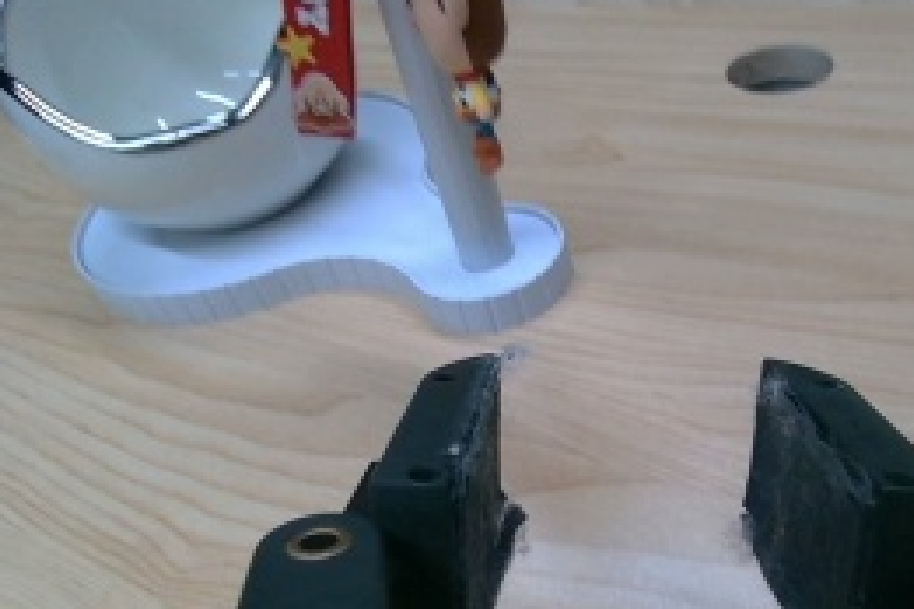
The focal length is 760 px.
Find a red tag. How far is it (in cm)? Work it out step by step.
Position in the image: (316, 47)
Endpoints: (289, 57), (352, 53)
Apparent size = √((352 - 289)² + (57 - 53)²) = 63 px
Real size ≈ 1.7 cm
Distance from the camera = focal length × real size / apparent size = 760 × 1.7 / 63 = 20.5 cm
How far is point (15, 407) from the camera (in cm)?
28.7
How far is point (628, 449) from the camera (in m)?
0.22
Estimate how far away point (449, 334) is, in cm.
27.0
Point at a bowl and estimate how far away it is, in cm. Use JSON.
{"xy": [138, 68], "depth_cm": 33.1}
